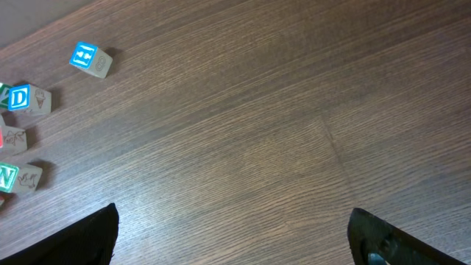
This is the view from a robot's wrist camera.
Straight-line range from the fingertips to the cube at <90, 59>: 28 cm.
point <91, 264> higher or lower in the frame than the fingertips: Lower.
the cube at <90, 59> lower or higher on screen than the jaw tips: Higher.
